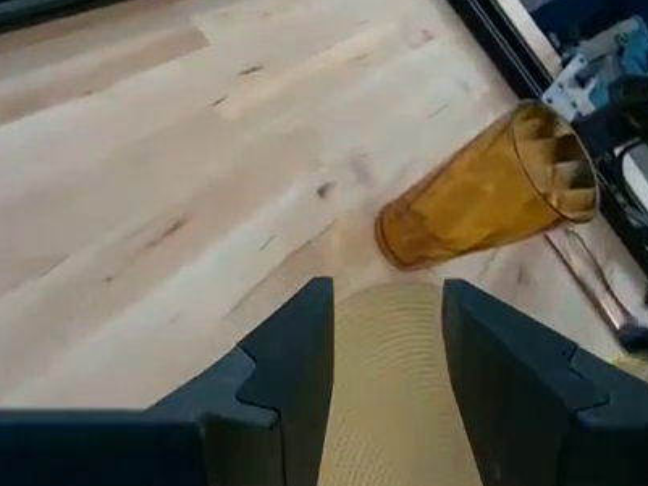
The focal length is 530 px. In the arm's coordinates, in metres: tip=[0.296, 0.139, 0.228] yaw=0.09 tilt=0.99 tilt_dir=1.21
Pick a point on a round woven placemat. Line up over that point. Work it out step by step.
Round woven placemat: at (396, 449)
Spot straight below the gripper: (117, 423)
Error right in the image ≈ 0.197 m
Error up in the image ≈ -0.006 m
Image right, in the arm's axes = (cos(yaw), sin(yaw)) = (cos(0.09), sin(0.09)) = (0.996, 0.090)
Image up, in the arm's axes = (-sin(yaw), cos(yaw)) = (-0.090, 0.996)
Move = error right × image right + error up × image up = 0.197 × (0.996, 0.090) + (-0.006) × (-0.090, 0.996) = (0.197, 0.012) m
New position = tip + move = (0.296, 0.139) + (0.197, 0.012) = (0.493, 0.151) m
Length of the move = √(0.197² + 0.012²) = 0.197 m
Lined up to begin with (within 0.02 m)? 0.197 ≥ 0.02, so no
